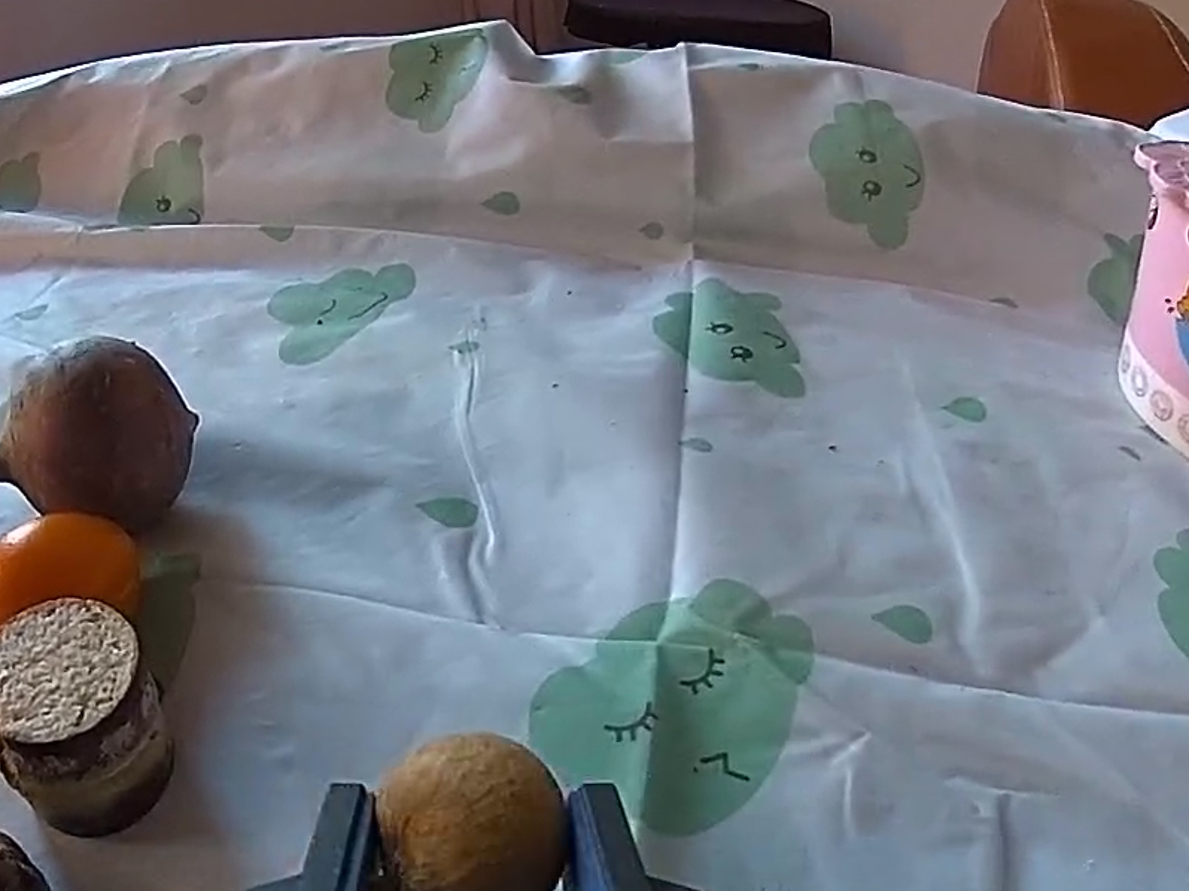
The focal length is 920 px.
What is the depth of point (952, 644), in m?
0.171
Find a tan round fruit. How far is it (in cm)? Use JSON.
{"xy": [471, 815], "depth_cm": 10.6}
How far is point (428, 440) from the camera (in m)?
0.228
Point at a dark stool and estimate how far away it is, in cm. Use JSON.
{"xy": [613, 15], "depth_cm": 167.0}
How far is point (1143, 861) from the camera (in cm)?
13.0
